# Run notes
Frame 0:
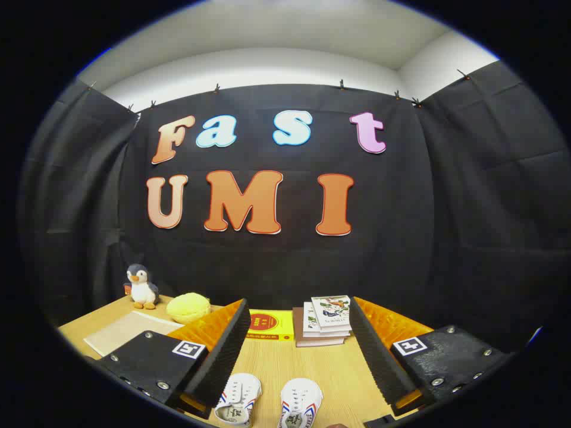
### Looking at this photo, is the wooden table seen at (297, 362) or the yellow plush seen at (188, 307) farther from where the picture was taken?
the yellow plush

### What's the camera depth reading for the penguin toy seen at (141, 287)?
603 mm

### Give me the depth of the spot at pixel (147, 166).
954 mm

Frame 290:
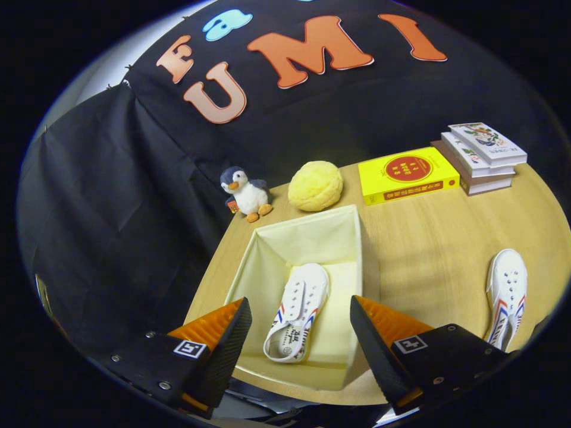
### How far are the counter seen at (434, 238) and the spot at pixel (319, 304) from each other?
272 mm

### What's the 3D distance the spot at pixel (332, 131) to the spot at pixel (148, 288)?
1136 mm

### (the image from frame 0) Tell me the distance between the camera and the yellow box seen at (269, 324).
569 mm

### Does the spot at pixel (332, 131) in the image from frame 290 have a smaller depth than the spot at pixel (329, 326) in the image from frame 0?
nope

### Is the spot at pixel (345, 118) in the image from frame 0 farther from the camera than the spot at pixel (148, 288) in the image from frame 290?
yep

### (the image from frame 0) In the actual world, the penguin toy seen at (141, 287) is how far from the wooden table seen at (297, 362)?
691 mm

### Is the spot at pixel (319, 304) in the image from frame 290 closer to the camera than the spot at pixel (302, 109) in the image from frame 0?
yep

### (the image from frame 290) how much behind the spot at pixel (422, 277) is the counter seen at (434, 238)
40 mm

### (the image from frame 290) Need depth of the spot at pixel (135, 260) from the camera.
694 mm

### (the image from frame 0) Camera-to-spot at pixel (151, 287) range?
643 mm

